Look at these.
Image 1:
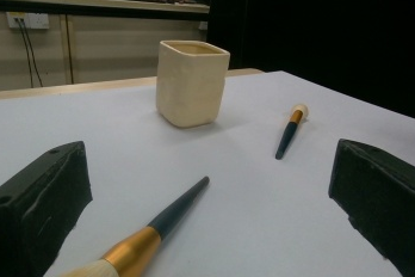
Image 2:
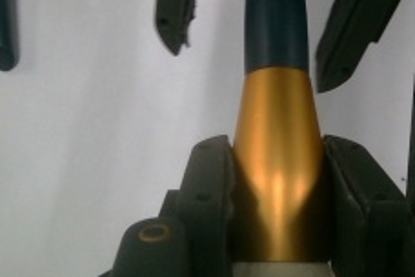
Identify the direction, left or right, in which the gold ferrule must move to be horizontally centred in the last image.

left

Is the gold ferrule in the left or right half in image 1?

left

